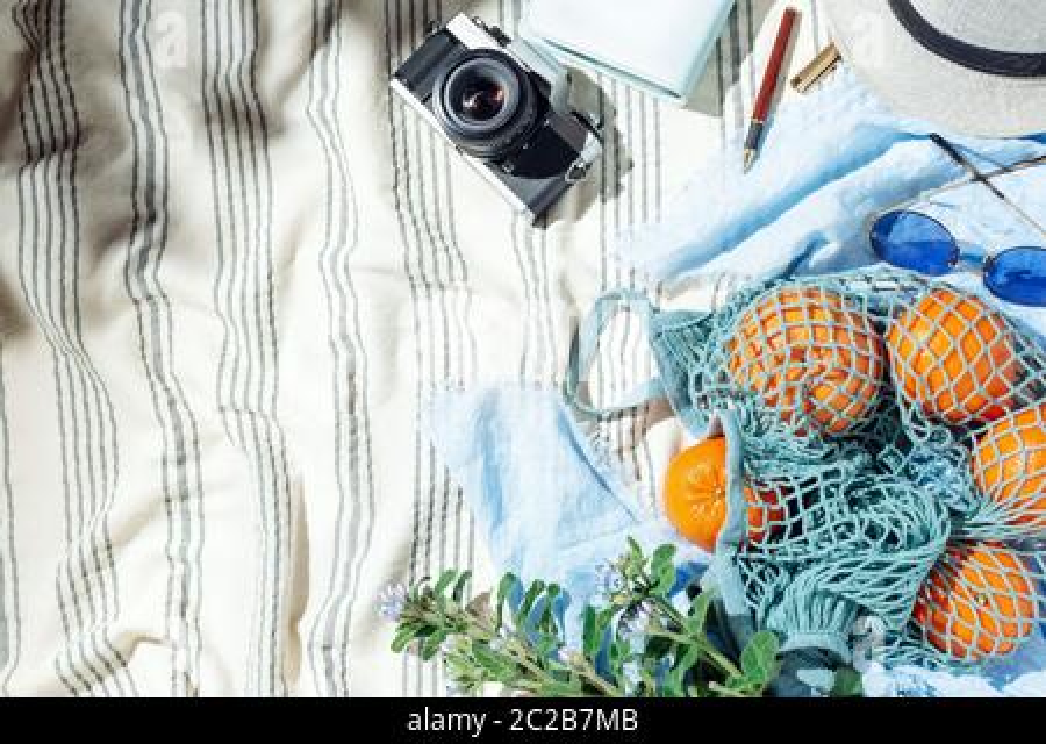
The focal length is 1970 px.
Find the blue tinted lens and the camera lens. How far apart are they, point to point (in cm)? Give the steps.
Blue tinted lens: pixel (914, 242), depth: about 118.2 cm
Camera lens: pixel (486, 103), depth: about 116.8 cm
Difference across the image: about 26.9 cm
Depth difference = 118.2 - 116.8 = 1.4 cm
Total distance = sqrt(difference across the image^2 + depth difference^2) = sqrt(26.9^2 + 1.4^2) = 26.9 cm
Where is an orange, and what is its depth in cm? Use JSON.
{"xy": [810, 356], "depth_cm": 107.5}
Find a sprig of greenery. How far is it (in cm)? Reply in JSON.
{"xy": [610, 635], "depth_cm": 112.8}
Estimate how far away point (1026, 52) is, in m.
1.052
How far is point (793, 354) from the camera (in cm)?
108.2
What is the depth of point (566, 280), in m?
1.210
